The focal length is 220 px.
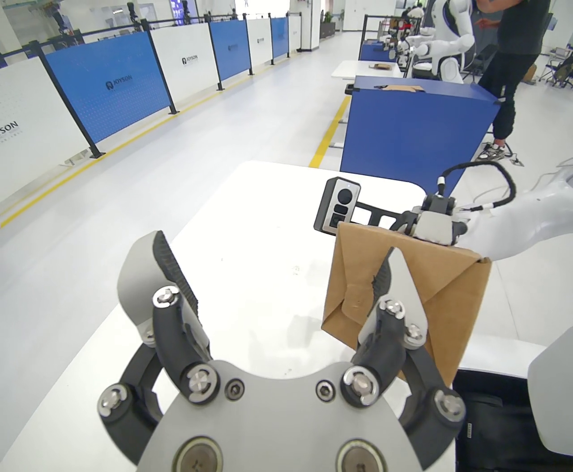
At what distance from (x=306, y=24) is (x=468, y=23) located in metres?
5.680

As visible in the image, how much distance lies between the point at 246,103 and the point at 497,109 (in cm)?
339.0

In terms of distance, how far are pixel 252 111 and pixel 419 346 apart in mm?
3623

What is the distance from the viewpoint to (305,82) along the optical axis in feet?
13.539

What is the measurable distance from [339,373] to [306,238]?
454mm

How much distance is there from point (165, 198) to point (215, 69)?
329.2 cm

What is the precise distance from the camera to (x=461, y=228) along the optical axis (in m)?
0.161

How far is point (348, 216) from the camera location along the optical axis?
0.246 metres

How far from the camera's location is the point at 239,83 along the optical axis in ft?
14.149

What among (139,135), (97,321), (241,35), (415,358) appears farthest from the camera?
(241,35)

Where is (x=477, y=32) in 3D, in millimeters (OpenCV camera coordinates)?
(3188, -3350, 2943)

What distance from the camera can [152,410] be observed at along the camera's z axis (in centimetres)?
7.0

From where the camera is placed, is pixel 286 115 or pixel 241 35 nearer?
pixel 286 115

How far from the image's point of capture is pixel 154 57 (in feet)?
8.726

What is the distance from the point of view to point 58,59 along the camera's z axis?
5.827 ft

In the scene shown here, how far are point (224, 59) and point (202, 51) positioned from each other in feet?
1.963

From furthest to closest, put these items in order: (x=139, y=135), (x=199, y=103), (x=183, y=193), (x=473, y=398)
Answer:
(x=199, y=103), (x=139, y=135), (x=183, y=193), (x=473, y=398)

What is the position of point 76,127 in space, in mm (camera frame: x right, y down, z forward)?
(-2153, -1218, 2122)

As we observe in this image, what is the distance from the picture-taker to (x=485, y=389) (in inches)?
23.52

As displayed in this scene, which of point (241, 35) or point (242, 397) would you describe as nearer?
point (242, 397)

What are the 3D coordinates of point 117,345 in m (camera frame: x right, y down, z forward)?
(-0.282, 0.181, 0.359)

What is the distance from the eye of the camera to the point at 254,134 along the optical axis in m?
2.566

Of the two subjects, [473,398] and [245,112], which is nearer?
[473,398]
